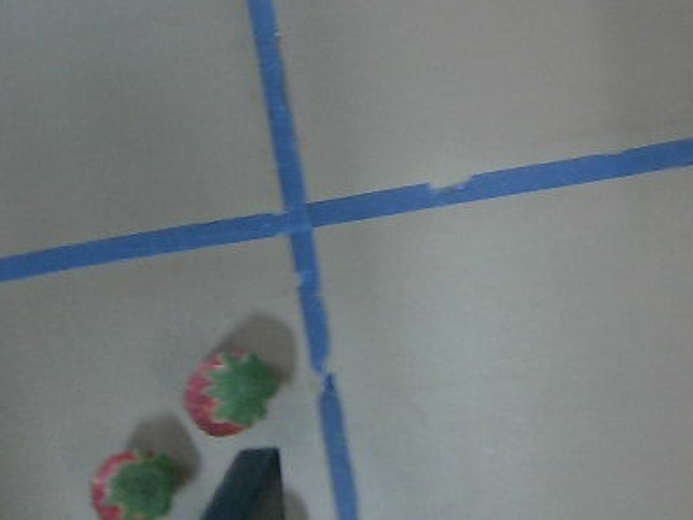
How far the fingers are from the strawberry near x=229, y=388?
It's 17.9 cm.
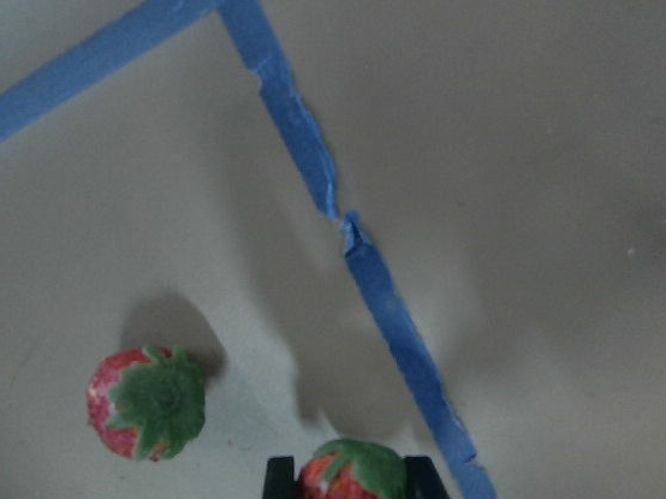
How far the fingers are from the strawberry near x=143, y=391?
It's 6.5 cm.
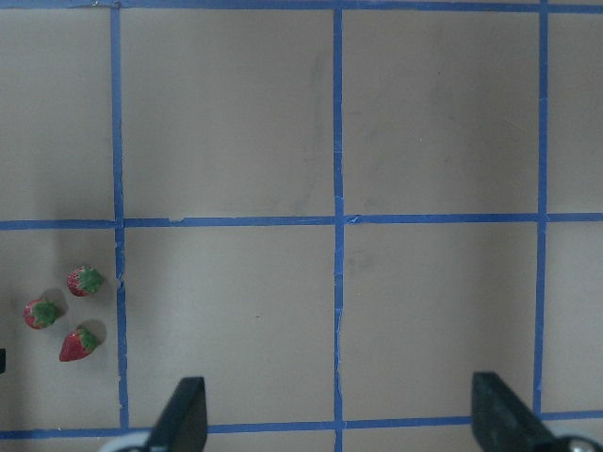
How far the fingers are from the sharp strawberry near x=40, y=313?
It's 41.4 cm.
